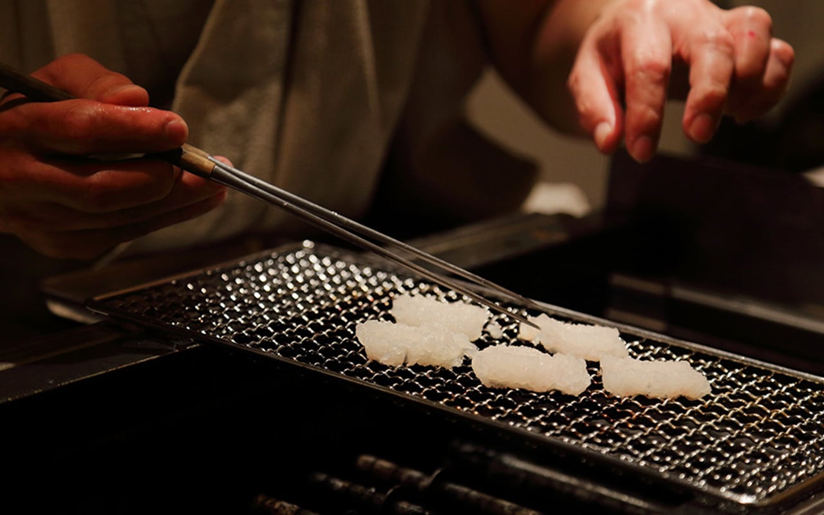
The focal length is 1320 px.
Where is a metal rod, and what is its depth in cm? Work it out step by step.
Pixel: (371, 233)
Edge pixels: (211, 159), (540, 308)
Apparent size = √((540 - 211)² + (308 - 159)²) = 361 px
Physical size ≈ 14.9 cm
Distance = focal length × physical size / apparent size = 1320 × 14.9 / 361 = 54.5 cm
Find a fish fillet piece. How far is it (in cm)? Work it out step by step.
Pixel: (412, 344)
Edge pixels: (355, 335), (476, 349)
Apparent size = √((476 - 355)² + (349 - 335)²) = 122 px
Physical size ≈ 4.8 cm
Distance = focal length × physical size / apparent size = 1320 × 4.8 / 122 = 51.9 cm
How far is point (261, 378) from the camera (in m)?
0.55
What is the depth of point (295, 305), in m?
0.58
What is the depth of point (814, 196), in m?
0.72
